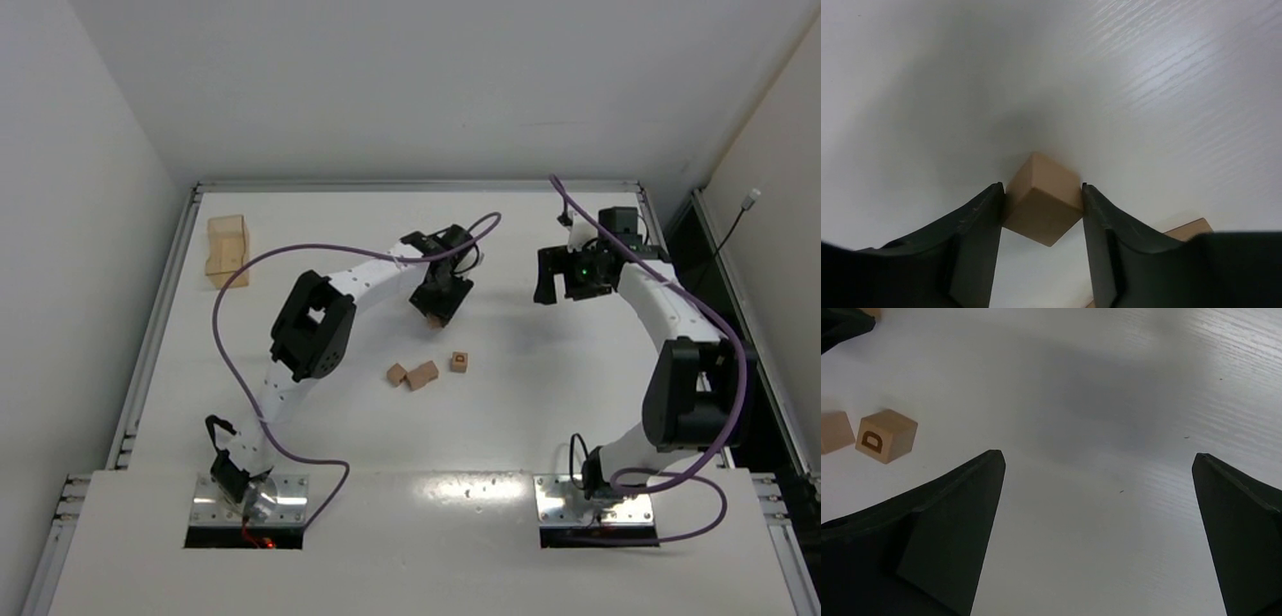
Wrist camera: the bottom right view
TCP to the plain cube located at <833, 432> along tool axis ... 10.0 cm.
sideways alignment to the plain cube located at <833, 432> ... 22.7 cm to the left.
